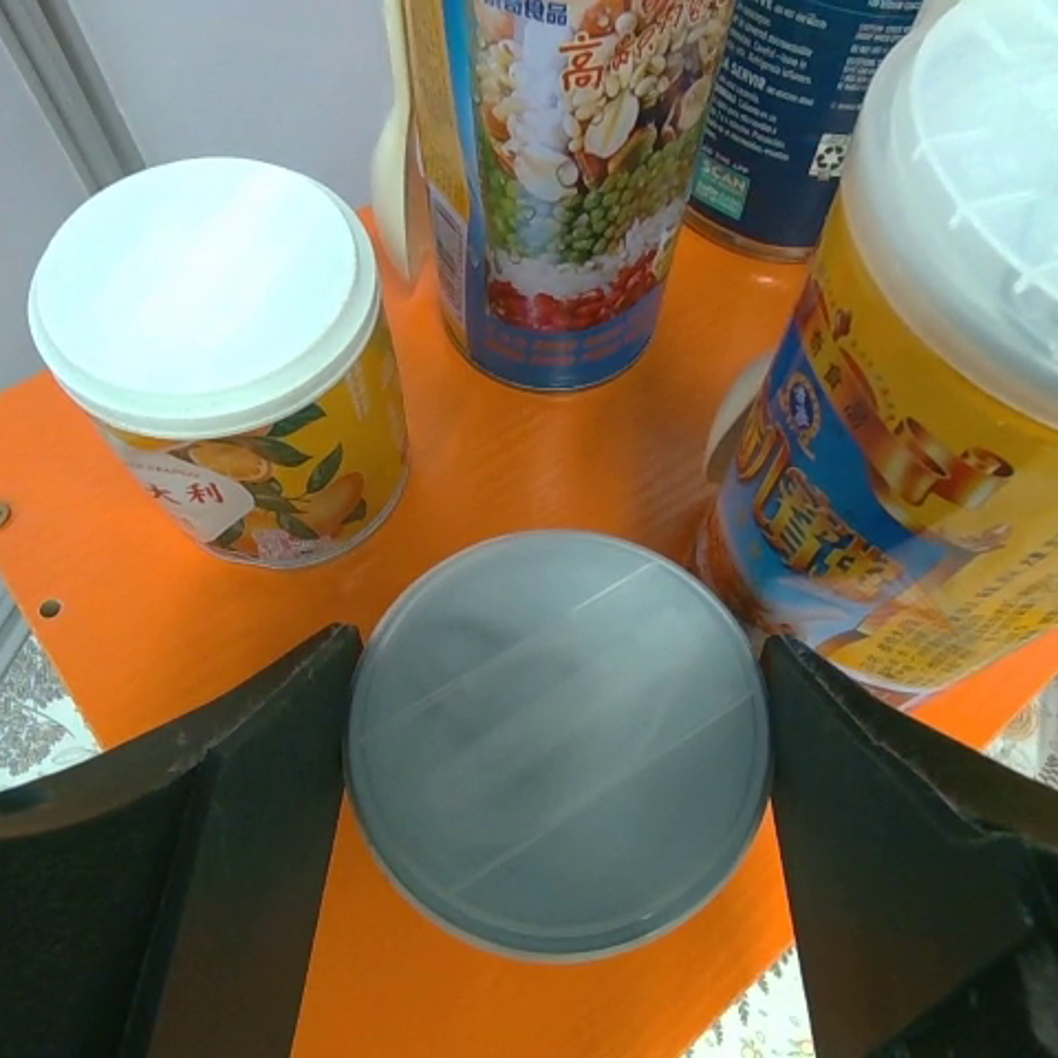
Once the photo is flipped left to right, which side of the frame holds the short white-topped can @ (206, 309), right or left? right
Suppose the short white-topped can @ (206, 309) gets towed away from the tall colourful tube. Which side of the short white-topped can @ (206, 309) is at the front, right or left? left
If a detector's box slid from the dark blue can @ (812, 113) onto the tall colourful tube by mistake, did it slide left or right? left
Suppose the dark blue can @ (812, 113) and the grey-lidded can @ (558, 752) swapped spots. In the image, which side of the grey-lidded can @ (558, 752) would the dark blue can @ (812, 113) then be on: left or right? left
